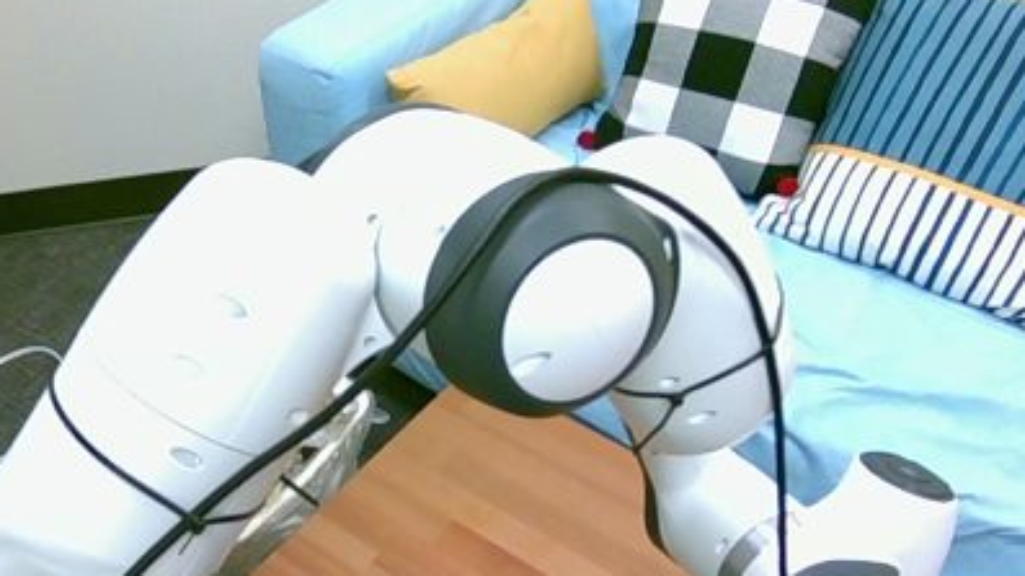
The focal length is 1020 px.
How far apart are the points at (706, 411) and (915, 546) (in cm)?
27.6
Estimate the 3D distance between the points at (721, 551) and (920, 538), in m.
0.132
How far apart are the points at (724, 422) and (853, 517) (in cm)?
21.9
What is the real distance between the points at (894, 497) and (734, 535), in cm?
10.8
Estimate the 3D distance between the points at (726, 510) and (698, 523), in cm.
2.3
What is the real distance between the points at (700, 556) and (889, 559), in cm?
12.2
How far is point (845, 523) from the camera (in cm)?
69.0
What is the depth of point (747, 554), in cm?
70.1
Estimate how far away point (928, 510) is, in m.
0.692
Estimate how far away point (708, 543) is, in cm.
72.8
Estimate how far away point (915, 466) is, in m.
0.720
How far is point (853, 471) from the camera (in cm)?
72.0
